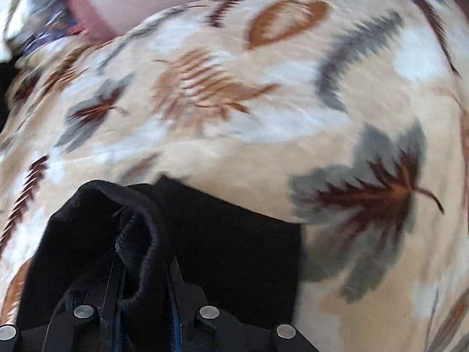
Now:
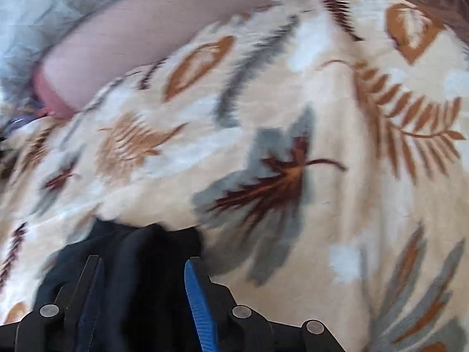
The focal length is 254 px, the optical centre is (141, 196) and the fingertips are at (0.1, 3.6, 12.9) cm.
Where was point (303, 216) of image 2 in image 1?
[403, 244]
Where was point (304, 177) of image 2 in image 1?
[410, 202]
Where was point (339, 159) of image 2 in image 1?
[440, 199]
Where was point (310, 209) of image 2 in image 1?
[409, 239]
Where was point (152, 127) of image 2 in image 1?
[232, 74]
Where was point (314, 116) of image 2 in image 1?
[423, 139]
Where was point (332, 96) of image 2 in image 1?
[444, 129]
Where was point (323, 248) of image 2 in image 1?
[410, 281]
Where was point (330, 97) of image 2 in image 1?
[442, 128]
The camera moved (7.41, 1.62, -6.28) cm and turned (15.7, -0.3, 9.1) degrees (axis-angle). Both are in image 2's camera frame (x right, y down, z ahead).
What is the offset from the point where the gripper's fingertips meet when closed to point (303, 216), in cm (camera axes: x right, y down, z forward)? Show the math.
Match in image 1: (403, 244)
Lens distortion: too large to triangulate
Depth ~ 15.7 cm
Right of the camera ~ 11.8 cm
Down from the camera ~ 1.5 cm
From the fingertips = (right, down, depth) - fingertips = (11.8, 1.5, 15.7) - (0.1, 3.6, 12.9) = (11.7, -2.1, 2.8) cm
Is that point where the fingertips would close? no
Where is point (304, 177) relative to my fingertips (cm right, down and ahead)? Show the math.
Match in image 1: (410, 202)
Lens distortion: too large to triangulate
Depth ~ 16.8 cm
Right of the camera ~ 12.7 cm
Down from the camera ~ -1.5 cm
From the fingertips = (right, down, depth) - fingertips = (12.7, -1.5, 16.8) - (0.1, 3.6, 12.9) = (12.6, -5.1, 3.9) cm
Is that point where the fingertips would close? no
